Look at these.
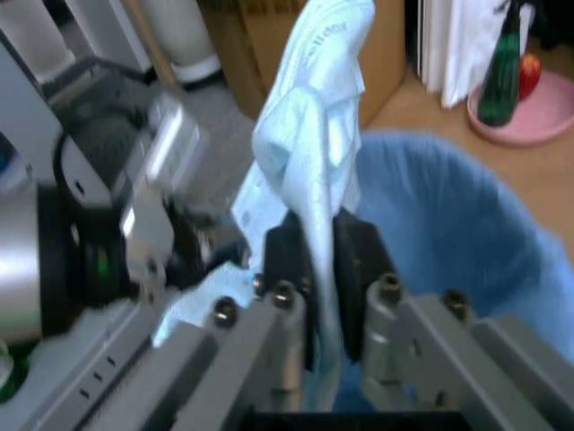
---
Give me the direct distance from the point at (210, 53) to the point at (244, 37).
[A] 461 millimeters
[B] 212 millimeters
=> A
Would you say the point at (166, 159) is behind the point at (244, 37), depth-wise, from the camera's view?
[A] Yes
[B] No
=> B
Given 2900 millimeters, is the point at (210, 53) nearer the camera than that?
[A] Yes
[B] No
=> A
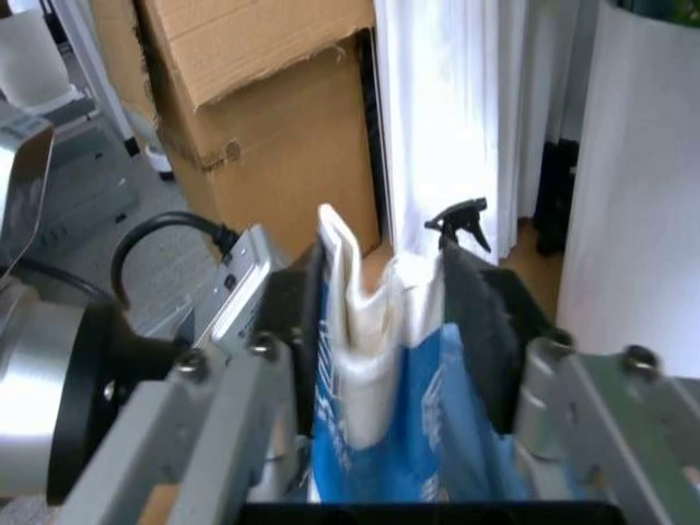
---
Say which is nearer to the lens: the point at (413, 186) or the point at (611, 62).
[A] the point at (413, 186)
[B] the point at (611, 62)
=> B
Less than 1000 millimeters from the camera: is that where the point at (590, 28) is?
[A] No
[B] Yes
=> B
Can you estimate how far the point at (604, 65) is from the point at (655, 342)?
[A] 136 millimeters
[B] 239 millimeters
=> B
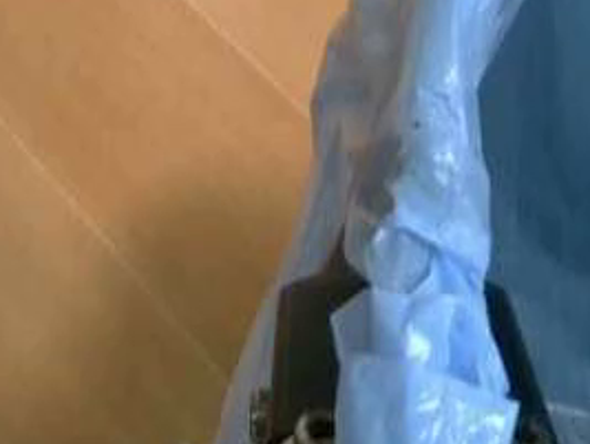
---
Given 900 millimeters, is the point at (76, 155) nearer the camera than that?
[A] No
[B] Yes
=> B
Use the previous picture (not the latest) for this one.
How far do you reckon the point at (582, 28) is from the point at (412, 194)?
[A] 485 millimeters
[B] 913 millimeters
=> A
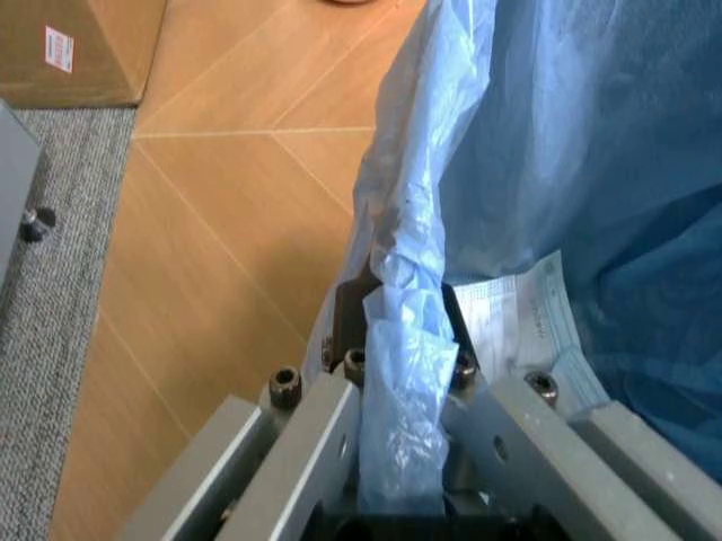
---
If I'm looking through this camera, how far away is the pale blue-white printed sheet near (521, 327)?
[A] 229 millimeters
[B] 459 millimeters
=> A
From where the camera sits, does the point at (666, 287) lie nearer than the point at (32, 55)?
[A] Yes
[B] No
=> A
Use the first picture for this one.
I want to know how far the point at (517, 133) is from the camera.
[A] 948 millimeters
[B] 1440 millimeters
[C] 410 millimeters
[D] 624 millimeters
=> D
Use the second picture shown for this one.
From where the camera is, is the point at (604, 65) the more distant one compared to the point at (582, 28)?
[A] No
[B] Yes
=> A
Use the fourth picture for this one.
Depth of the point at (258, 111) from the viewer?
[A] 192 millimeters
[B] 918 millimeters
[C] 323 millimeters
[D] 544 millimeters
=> D
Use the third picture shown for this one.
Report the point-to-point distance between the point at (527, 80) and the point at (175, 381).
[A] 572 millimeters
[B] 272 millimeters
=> B
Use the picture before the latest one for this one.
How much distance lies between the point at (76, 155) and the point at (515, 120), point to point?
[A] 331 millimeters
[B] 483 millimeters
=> A
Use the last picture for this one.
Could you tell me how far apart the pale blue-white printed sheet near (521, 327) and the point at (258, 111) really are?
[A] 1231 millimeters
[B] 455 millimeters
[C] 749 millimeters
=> B
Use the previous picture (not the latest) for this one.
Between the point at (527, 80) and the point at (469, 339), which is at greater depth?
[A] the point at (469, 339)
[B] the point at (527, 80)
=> B
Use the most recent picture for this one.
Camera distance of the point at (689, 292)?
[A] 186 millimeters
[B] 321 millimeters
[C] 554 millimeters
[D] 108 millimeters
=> A
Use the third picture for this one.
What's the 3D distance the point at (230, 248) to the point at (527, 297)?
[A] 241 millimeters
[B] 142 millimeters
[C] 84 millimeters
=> A
